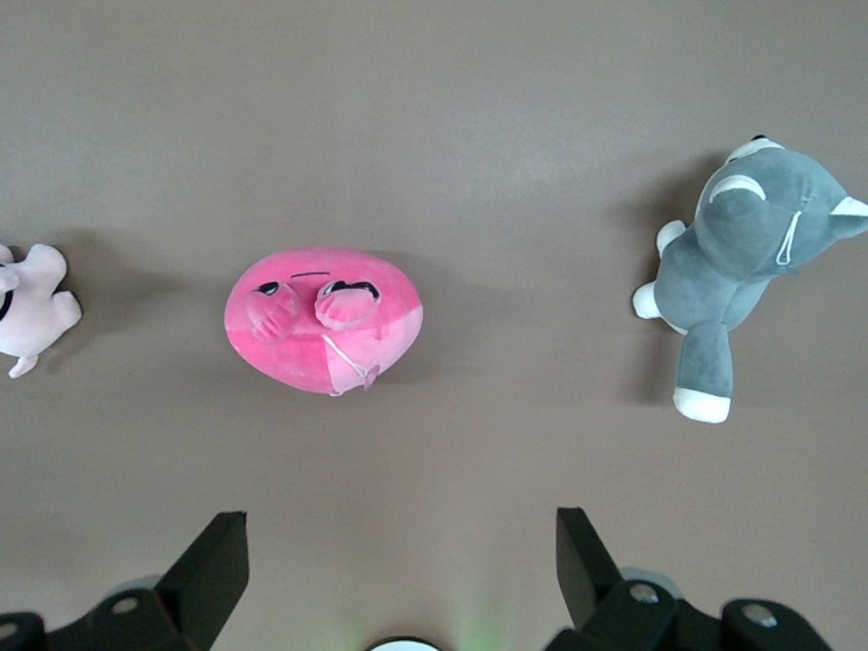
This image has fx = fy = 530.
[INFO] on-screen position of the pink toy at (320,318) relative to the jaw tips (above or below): above
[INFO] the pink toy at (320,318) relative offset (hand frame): left by 7.8 centimeters, up by 3.8 centimeters and forward by 25.6 centimeters
